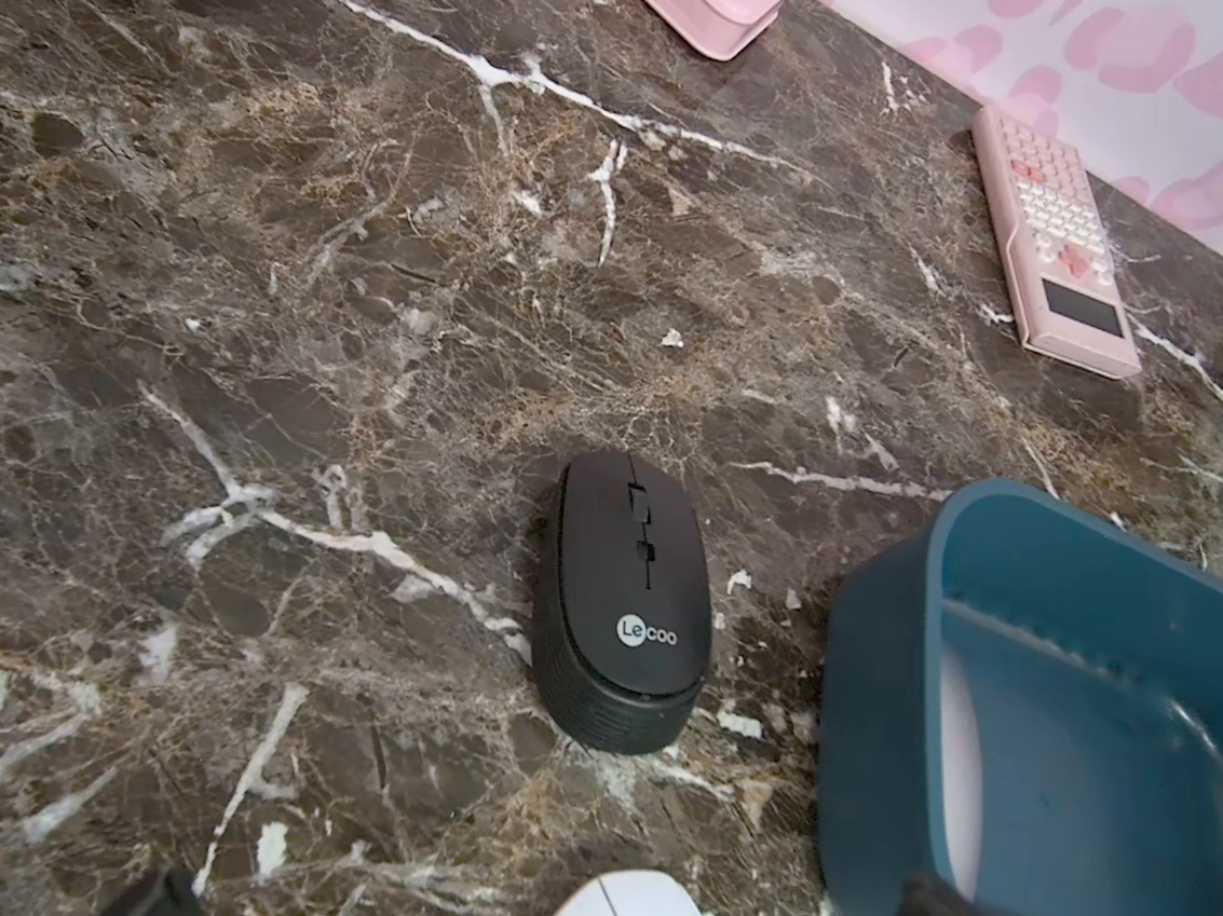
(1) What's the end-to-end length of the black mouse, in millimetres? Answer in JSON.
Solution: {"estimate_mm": 95}
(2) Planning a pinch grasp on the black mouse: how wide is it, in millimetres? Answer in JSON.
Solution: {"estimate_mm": 57}
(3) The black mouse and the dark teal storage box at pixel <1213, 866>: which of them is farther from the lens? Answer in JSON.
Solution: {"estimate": "dark teal storage box"}
